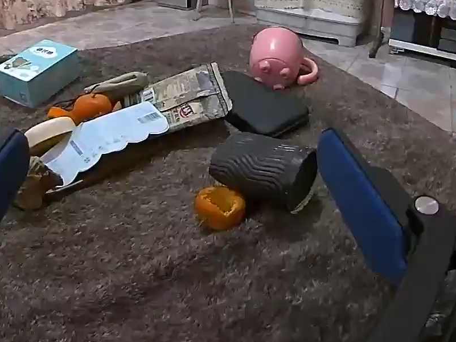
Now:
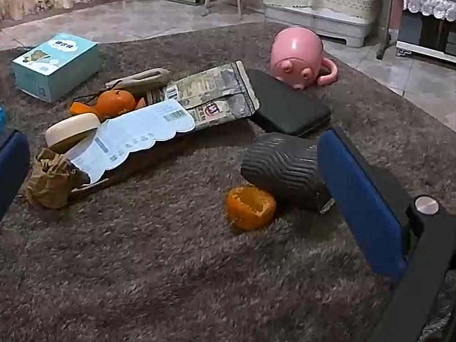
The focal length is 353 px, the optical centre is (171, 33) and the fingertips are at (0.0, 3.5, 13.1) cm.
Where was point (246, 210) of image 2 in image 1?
[214, 210]
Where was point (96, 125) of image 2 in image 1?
[71, 128]
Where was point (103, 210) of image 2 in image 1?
[76, 211]
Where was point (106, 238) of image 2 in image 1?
[77, 238]
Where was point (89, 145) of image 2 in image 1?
[64, 148]
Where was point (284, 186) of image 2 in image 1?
[252, 185]
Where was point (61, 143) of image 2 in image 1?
[38, 146]
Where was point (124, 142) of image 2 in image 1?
[97, 144]
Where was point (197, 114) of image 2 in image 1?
[172, 116]
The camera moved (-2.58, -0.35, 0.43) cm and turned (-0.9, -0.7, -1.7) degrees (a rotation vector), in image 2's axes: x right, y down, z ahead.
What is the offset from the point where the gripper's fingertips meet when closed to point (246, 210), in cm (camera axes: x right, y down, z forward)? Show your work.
Same point in image 1: (214, 210)
Lens distortion: too large to triangulate
Estimated depth ≈ 24.5 cm
Right of the camera ≈ 5.8 cm
Down from the camera ≈ 13.7 cm
From the fingertips = (right, down, depth) - fingertips = (5.8, 13.7, 24.5) - (0.0, 3.5, 13.1) = (5.8, 10.2, 11.4) cm
Would the fingertips close on that exact spot? no
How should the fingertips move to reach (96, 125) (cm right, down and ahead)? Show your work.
Same point in image 1: (71, 128)
Lens distortion: too large to triangulate
Estimated depth ≈ 34.4 cm
Right of the camera ≈ -7.6 cm
Down from the camera ≈ 9.3 cm
From the fingertips = (right, down, depth) - fingertips = (-7.6, 9.3, 34.4) - (0.0, 3.5, 13.1) = (-7.6, 5.8, 21.3) cm
Would the fingertips close on that exact spot? no
